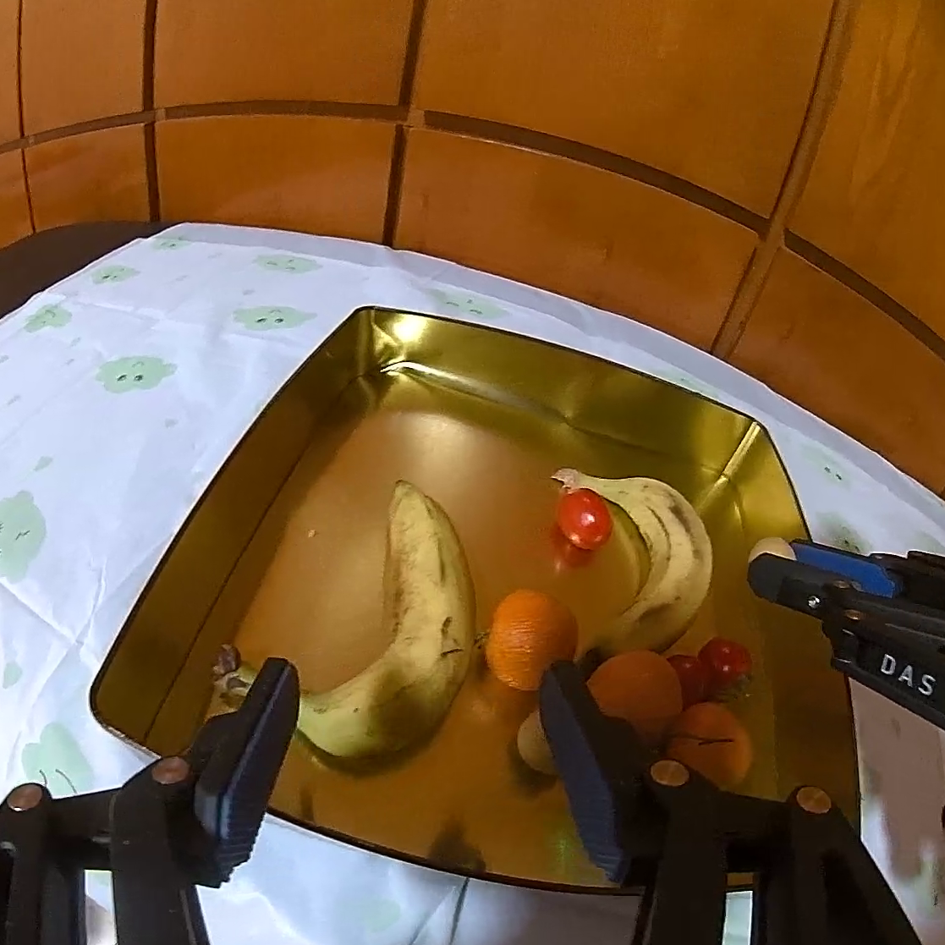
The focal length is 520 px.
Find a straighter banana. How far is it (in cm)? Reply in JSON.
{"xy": [390, 707], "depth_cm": 16.6}
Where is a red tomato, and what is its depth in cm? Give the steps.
Location: (583, 516)
Edge pixels: (574, 490), (594, 548)
Span in the image = sqrt((594 - 574)^2 + (548 - 490)^2) = 61 px
Actual span: about 3.0 cm
Depth = focal length * actual span / span in the image = 520 * 3.0 / 61 = 25.6 cm
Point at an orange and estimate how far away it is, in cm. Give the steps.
Location: (531, 630)
Edge pixels: (518, 688), (546, 594)
Span in the image = sqrt((546 - 518)^2 + (688 - 594)^2) = 98 px
Actual span: about 3.8 cm
Depth = focal length * actual span / span in the image = 520 * 3.8 / 98 = 20.2 cm
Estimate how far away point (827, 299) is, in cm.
36.1
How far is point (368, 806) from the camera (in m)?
0.167
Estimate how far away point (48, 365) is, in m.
0.323
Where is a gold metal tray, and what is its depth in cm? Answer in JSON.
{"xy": [470, 413], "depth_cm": 31.7}
